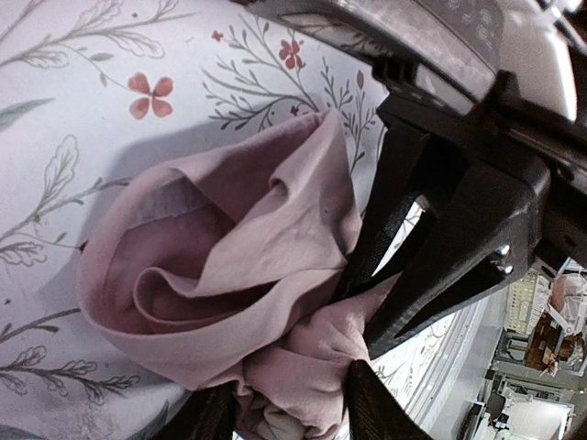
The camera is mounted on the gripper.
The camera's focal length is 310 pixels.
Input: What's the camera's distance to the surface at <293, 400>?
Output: Roughly 3 inches
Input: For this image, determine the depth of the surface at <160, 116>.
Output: Roughly 3 inches
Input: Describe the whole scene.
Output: A bunched-up pink cloth sits on a white surface with a pattern of red flowers and grey leafy stems, and black gripper parts are holding it from the right and from below. Part of a robot arm is visible at the upper right. Beyond the edge of the surface, a cluttered room can be seen at the lower right.
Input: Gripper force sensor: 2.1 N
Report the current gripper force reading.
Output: The gripper force reading is 2.1 N.
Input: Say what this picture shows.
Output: Black grippers are holding a crumpled pink cloth over a white surface printed with flowers and leaves.
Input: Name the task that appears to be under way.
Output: Handling or folding a cloth
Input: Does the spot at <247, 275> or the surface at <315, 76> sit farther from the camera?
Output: The surface at <315, 76>
